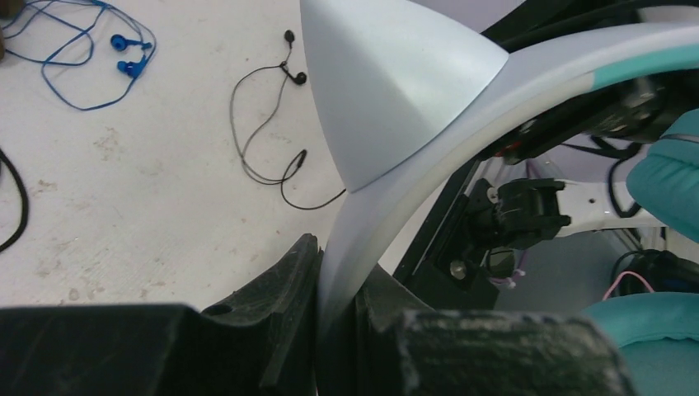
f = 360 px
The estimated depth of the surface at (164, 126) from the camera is 40.1 centimetres.
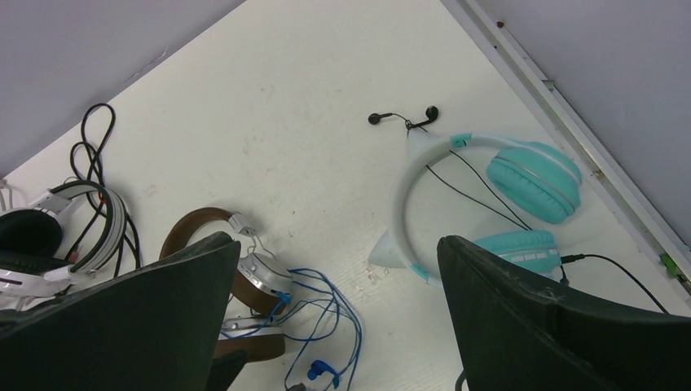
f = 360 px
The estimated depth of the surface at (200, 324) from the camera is 11.2 centimetres.
